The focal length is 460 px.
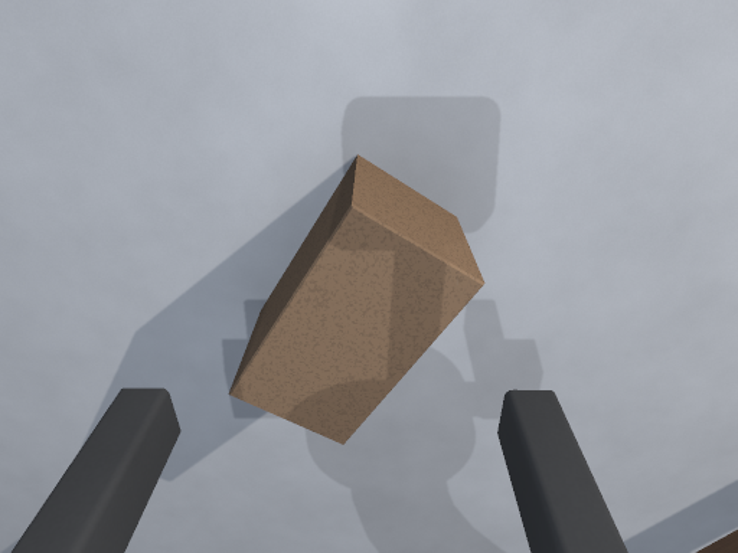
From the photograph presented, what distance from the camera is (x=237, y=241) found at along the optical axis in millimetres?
228

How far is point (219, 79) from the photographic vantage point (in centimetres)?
19.2

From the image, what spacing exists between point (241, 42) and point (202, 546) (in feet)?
1.165

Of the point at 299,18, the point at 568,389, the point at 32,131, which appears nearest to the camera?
the point at 299,18

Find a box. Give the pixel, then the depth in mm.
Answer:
(356, 304), 169 mm

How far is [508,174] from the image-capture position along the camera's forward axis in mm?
211

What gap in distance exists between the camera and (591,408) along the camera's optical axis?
0.281m

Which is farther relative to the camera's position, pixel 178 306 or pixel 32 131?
pixel 178 306

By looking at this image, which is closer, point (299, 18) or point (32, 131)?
point (299, 18)

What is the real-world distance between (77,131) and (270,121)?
0.086 meters

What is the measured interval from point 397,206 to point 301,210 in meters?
0.061

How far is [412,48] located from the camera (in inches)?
7.32

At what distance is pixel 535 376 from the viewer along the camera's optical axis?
26.9 cm

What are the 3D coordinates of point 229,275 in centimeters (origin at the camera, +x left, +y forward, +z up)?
(7.2, 23.8, 0.0)

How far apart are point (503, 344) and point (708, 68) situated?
15.5 cm

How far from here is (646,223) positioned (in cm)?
22.2

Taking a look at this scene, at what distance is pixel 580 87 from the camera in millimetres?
193

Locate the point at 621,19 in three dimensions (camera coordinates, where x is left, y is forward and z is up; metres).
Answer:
(-0.099, 0.180, 0.101)
